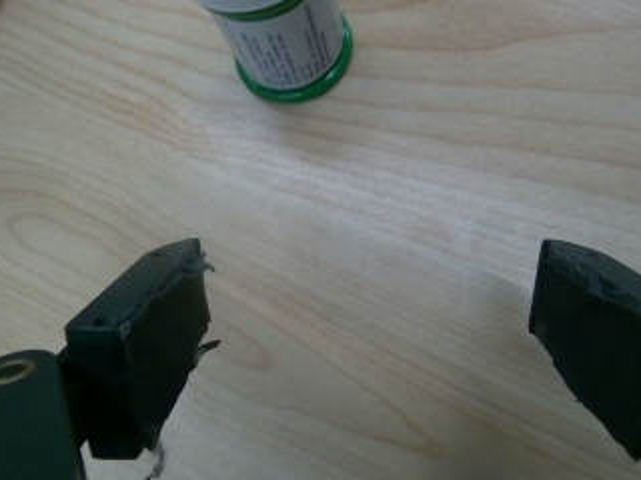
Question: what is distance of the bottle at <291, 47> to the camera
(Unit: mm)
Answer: 117 mm

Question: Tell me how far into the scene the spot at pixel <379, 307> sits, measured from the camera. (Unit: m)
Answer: 0.121 m

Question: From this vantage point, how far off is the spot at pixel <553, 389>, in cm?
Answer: 10.8 cm

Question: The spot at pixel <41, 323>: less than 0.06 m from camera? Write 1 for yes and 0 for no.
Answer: 0

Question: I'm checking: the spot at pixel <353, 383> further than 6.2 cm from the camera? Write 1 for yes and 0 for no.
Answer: 1

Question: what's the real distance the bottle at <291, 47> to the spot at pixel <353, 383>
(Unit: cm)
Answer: 9.3 cm

